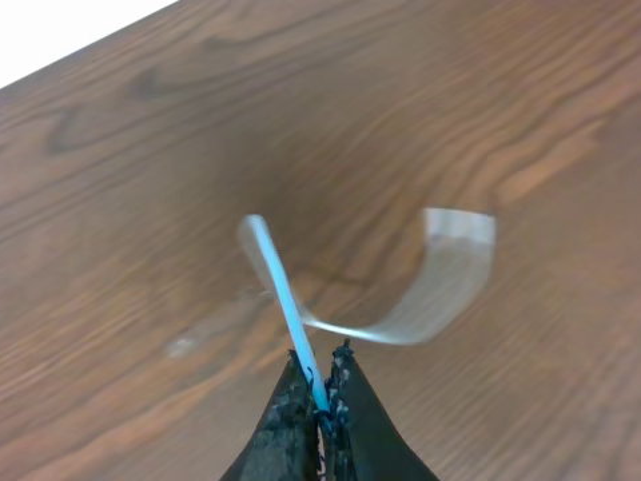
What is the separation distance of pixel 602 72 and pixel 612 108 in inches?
1.49

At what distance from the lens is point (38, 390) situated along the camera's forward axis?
0.971 ft

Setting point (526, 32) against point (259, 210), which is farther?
point (526, 32)

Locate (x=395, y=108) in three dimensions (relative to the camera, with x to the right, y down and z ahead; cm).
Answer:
(6.4, -11.2, 36.9)

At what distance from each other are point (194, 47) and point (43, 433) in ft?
1.112

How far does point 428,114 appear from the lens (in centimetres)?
36.7

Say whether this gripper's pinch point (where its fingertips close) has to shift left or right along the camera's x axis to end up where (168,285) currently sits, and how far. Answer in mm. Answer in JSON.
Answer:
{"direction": "left", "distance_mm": 111}

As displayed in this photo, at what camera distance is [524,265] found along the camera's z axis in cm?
31.6

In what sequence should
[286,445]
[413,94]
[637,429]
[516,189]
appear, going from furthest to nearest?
1. [413,94]
2. [516,189]
3. [637,429]
4. [286,445]

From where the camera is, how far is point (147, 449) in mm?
281

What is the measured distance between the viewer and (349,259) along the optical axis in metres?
0.323

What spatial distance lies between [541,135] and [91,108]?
388mm

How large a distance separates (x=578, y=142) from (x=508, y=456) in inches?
9.70

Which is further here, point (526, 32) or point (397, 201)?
point (526, 32)

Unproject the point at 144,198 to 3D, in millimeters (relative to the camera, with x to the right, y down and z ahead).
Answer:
(-142, -34, 347)

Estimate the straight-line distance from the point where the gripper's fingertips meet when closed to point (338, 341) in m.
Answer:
0.210

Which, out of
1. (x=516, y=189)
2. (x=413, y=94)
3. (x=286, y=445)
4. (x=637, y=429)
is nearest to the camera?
(x=286, y=445)

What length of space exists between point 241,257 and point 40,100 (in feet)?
0.811

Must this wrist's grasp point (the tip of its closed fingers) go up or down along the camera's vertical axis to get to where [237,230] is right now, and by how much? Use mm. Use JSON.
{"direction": "up", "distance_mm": 42}

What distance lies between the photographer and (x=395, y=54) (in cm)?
39.1

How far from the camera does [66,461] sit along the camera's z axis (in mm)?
280

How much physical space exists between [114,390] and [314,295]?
153 mm

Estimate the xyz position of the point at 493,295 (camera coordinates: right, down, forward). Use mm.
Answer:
(123, 39, 309)

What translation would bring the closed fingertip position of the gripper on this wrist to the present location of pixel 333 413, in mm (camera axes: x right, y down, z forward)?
(4, -7, -26)

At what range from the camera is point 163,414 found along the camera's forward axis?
28.8 centimetres

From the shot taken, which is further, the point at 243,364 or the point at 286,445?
the point at 243,364

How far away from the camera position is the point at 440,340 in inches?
11.79
